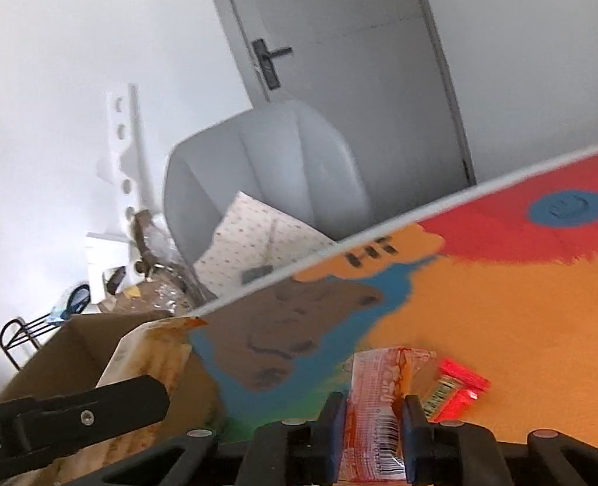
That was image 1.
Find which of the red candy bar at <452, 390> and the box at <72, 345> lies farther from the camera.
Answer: box
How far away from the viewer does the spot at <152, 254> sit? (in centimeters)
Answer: 173
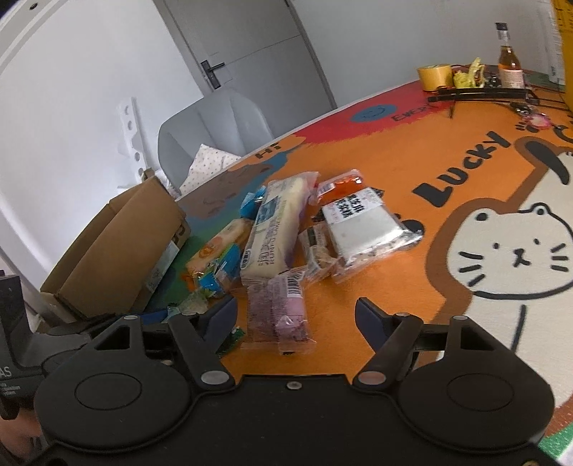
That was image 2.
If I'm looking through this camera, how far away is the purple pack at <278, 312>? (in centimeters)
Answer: 17
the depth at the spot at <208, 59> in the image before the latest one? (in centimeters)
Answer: 173
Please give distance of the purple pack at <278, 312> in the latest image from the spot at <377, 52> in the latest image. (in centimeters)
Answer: 141
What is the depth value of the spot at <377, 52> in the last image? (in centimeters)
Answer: 108
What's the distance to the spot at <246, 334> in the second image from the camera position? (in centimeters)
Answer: 20
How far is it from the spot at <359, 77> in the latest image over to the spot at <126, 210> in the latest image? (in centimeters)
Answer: 157
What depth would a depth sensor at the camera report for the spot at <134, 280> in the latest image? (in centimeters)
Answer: 26
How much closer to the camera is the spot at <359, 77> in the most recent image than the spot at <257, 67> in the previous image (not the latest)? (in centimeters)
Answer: 38
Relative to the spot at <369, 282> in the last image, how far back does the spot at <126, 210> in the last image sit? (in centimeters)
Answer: 8
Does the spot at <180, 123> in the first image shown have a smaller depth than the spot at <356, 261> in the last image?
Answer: No.
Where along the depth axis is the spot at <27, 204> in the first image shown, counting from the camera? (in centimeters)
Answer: 182
